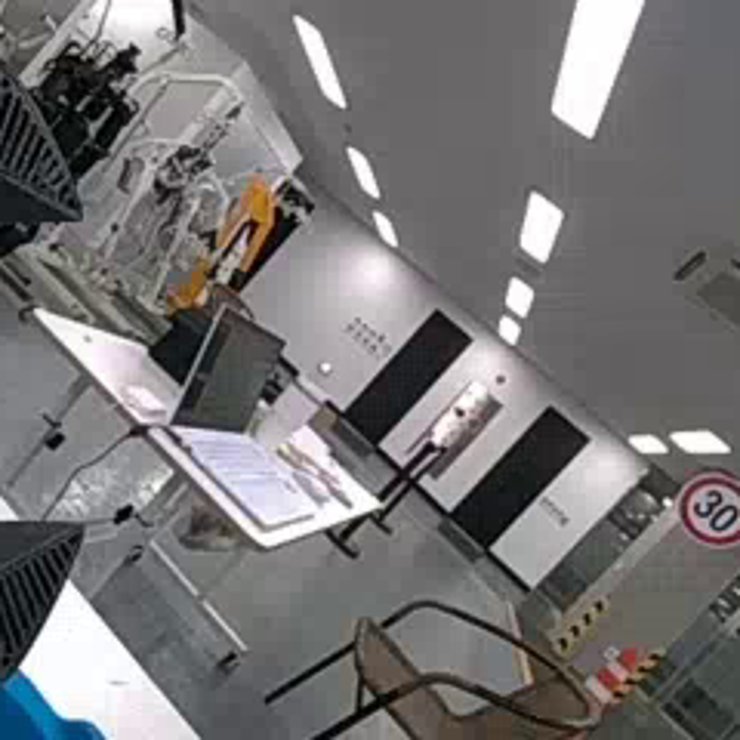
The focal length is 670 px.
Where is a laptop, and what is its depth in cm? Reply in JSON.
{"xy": [242, 349], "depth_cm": 126.2}
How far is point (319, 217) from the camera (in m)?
8.751
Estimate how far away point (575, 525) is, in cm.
900.7
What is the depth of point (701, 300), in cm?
401.6
